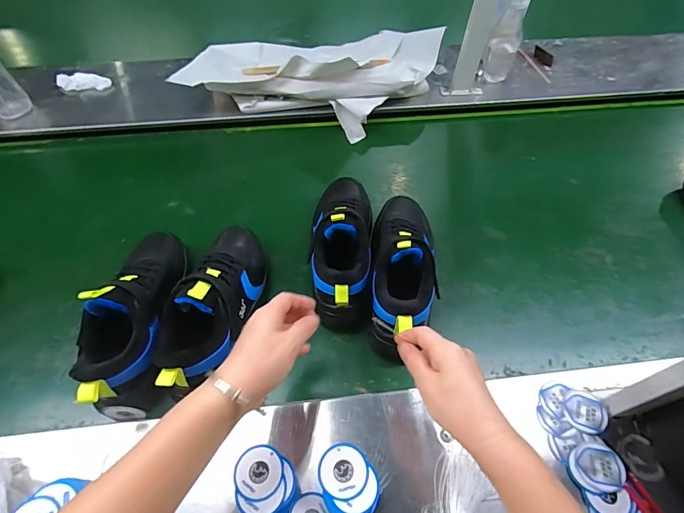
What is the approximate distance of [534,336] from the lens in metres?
0.532

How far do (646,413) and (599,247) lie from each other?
27.6 cm

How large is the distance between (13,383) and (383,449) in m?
0.483

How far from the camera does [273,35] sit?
236.6cm

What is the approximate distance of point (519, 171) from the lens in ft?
2.407

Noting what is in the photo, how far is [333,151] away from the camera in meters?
0.764

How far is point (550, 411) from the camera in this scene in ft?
1.496

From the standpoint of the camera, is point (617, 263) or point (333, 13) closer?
point (617, 263)

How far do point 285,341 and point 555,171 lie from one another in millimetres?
644

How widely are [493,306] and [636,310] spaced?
0.702 ft

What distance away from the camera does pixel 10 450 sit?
0.432 m

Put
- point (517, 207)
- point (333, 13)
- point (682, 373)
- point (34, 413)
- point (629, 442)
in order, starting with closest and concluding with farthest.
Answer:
1. point (682, 373)
2. point (629, 442)
3. point (34, 413)
4. point (517, 207)
5. point (333, 13)

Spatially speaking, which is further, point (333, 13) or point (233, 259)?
point (333, 13)

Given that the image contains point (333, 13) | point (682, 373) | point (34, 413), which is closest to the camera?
point (682, 373)

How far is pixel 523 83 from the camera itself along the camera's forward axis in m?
0.848

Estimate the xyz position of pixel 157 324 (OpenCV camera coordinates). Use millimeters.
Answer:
(-226, 83, 470)

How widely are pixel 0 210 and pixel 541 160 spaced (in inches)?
37.90

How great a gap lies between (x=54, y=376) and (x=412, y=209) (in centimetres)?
55.9

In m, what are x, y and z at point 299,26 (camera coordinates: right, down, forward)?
(-0.254, -1.388, 2.319)

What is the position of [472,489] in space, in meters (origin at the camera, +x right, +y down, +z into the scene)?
(0.136, 0.244, 0.401)

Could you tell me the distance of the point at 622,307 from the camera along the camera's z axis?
57.2 cm

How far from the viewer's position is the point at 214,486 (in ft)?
1.653
